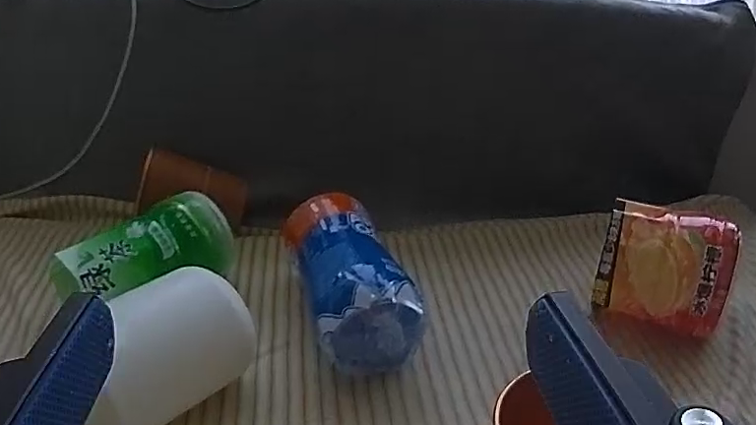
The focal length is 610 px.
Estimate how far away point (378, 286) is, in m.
0.321
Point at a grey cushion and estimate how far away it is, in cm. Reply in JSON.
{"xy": [332, 82], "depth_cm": 50.7}
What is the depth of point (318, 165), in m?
0.527
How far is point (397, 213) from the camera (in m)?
0.546
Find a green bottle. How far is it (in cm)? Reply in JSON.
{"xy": [145, 244], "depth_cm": 36.5}
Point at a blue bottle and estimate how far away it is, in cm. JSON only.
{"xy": [355, 298], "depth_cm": 31.8}
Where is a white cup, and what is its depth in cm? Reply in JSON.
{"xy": [174, 356], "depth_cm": 27.6}
